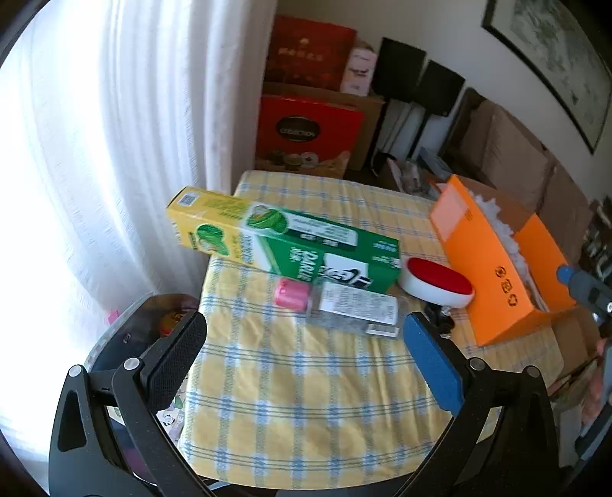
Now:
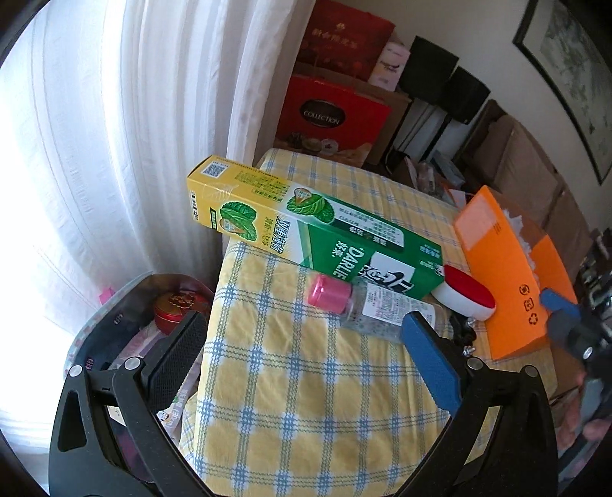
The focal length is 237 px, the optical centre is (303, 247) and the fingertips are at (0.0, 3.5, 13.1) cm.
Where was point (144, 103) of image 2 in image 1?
[127, 144]
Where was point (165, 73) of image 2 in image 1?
[142, 117]
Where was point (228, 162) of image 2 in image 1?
[200, 191]
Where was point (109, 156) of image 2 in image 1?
[103, 196]
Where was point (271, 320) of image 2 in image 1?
[245, 321]
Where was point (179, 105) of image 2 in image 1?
[157, 143]
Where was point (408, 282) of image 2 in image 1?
[366, 277]
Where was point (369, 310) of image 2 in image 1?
[327, 306]
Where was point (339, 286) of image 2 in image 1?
[298, 287]
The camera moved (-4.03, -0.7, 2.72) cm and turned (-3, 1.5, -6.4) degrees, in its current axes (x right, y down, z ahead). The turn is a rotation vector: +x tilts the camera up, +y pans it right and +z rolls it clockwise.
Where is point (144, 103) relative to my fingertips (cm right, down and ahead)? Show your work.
Same point in image 1: (127, 144)
Lens distortion: too large to triangulate
Depth by eye ~ 17.7 cm
Right of the camera ~ -17.2 cm
Down from the camera ~ -15.5 cm
From the fingertips = (right, down, depth) - fingertips = (-17.2, -15.5, 17.7) - (0.0, 3.5, 13.1) = (-17.2, -19.0, 4.6) cm
If I closed now, would that point be between the fingertips? no
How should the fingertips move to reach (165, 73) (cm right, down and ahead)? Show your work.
Same point in image 1: (142, 117)
Lens distortion: too large to triangulate
Depth by eye ~ 16.5 cm
Right of the camera ~ -14.4 cm
Down from the camera ~ -18.1 cm
From the fingertips = (right, down, depth) - fingertips = (-14.4, -18.1, 16.5) - (0.0, 3.5, 13.1) = (-14.4, -21.6, 3.4) cm
If I closed now, would that point be between the fingertips? no
